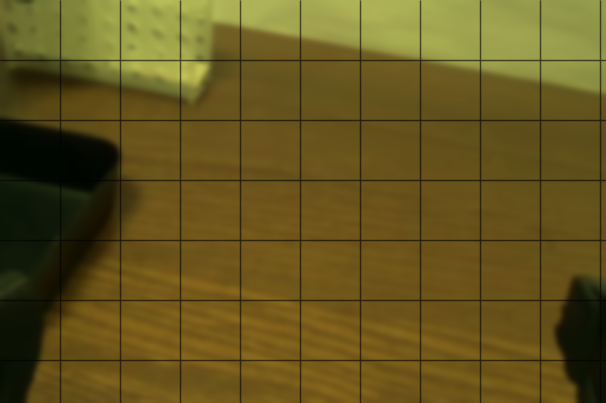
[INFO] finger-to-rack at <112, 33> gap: 420 mm
